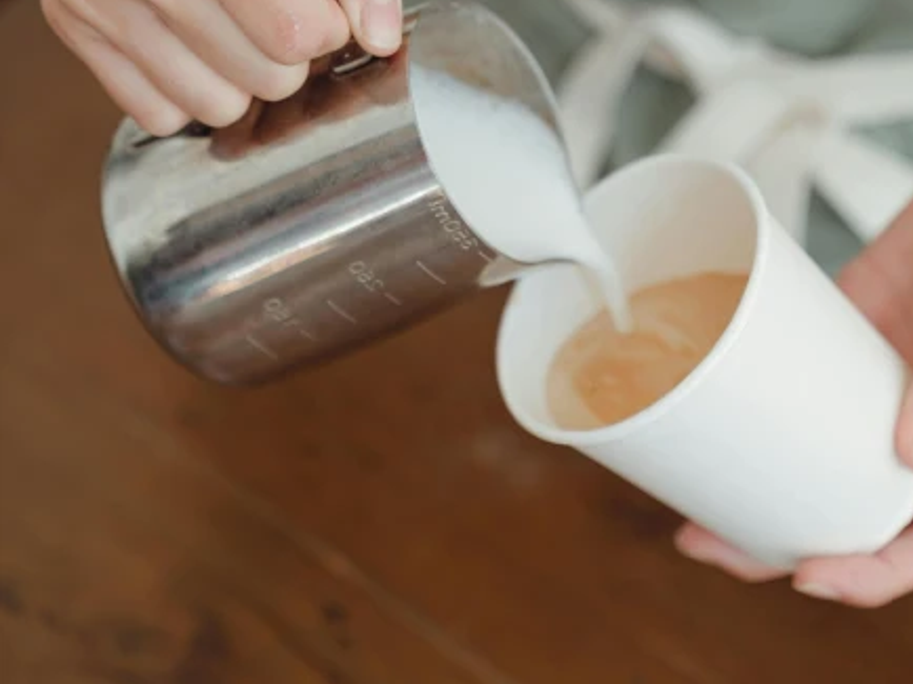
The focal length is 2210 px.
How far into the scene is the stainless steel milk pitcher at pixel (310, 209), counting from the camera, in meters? Approximately 0.447m.
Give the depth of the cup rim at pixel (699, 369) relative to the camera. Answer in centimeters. Approximately 43.0cm.
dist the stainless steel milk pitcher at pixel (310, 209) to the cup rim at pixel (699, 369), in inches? Approximately 3.4in.
